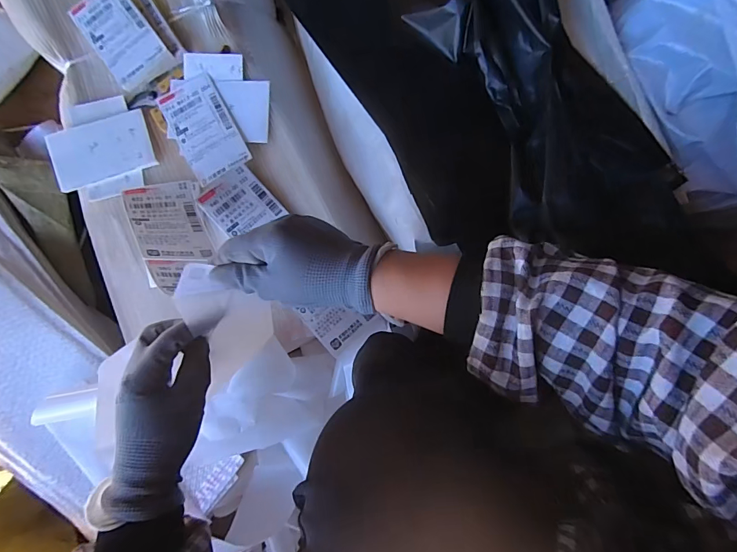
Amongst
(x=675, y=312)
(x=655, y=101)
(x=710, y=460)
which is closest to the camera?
(x=710, y=460)

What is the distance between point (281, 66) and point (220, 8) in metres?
0.105

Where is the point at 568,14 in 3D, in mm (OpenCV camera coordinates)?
(241, -316, 474)

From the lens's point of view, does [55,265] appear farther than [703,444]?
Yes

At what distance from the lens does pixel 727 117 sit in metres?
0.410

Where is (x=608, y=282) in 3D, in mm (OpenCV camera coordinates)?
(136, 3, 227)

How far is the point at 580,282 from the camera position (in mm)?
232

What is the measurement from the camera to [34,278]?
546 mm

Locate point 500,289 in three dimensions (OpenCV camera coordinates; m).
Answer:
(0.082, 0.008, 0.249)

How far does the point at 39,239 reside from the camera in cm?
58.0

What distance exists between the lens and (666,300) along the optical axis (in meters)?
0.213

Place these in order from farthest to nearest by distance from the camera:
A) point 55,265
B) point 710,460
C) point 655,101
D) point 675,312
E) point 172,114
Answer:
point 55,265, point 172,114, point 655,101, point 675,312, point 710,460

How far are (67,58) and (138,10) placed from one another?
118 millimetres

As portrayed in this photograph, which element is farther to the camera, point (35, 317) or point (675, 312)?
point (35, 317)

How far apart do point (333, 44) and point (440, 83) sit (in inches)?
5.68

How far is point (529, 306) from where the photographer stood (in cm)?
23.7

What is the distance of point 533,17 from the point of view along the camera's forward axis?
0.412 meters

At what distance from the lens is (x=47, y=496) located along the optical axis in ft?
1.714

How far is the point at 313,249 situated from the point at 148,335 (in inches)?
6.42

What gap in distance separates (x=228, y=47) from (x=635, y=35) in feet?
1.587

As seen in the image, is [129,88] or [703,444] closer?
[703,444]

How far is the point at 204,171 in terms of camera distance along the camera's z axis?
49.9 centimetres
